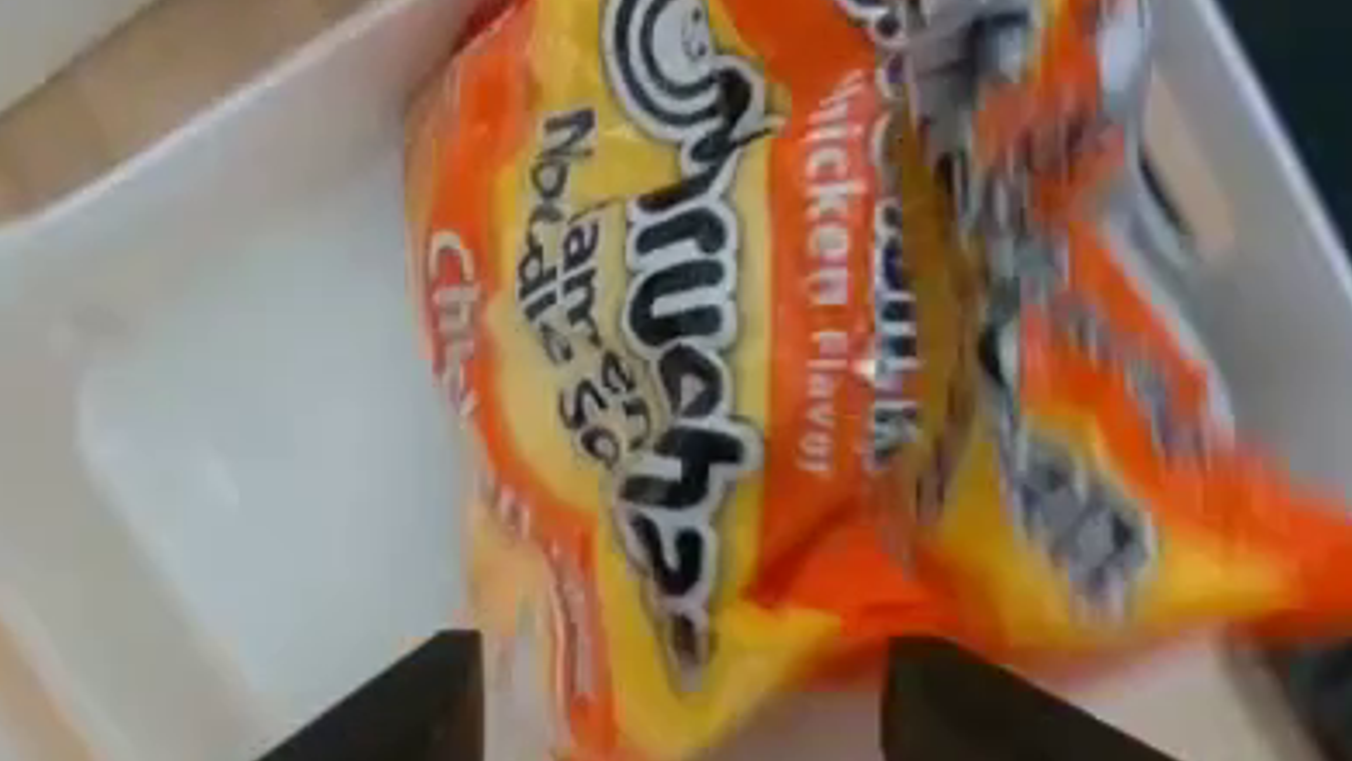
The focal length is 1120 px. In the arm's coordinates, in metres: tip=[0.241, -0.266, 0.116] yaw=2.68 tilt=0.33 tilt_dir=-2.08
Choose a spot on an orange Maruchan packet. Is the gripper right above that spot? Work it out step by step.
Orange Maruchan packet: at (852, 347)
Going straight down, the gripper lands at: (681, 658)
Error right in the image ≈ 0.017 m
Error up in the image ≈ 0.033 m
Image right, in the arm's axes = (cos(yaw), sin(yaw)) = (cos(2.68), sin(2.68)) = (-0.895, 0.445)
Image up, in the arm's axes = (-sin(yaw), cos(yaw)) = (-0.445, -0.895)
Move = error right × image right + error up × image up = 0.017 × (-0.895, 0.445) + 0.033 × (-0.445, -0.895) = (-0.030, -0.022) m
Goal = tip + move = (0.241, -0.266) + (-0.030, -0.022) = (0.211, -0.288) m
Length of the move = √((-0.030)² + (-0.022)²) = 0.037 m
Lined up (within 0.02 m)? 0.037 ≥ 0.02, so no
